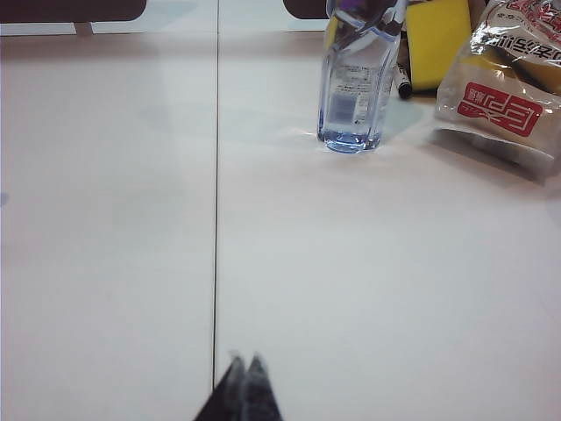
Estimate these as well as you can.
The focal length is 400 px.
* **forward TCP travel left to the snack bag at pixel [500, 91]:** 0.264 m.
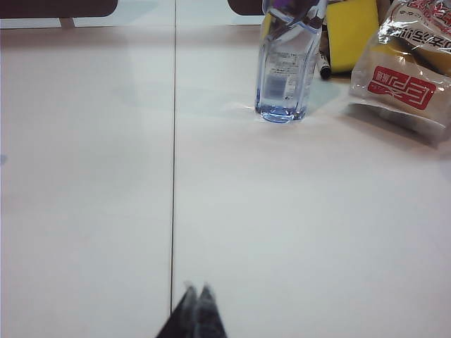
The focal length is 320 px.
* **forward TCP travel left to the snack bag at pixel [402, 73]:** 0.263 m.
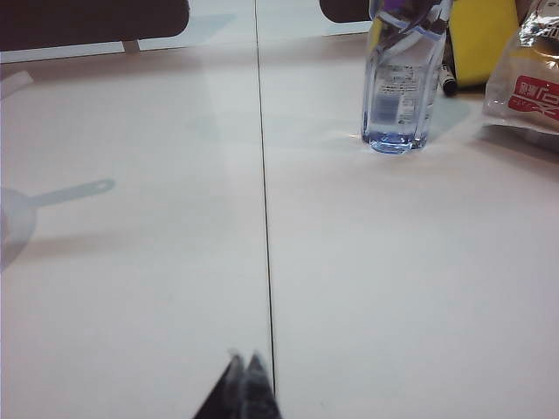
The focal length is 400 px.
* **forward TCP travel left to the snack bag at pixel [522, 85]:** 0.275 m.
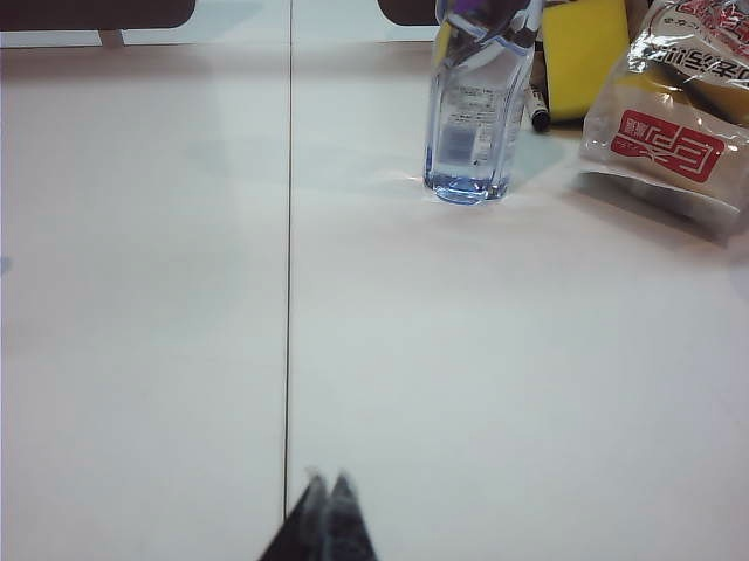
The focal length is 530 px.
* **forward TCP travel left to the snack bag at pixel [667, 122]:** 0.264 m.
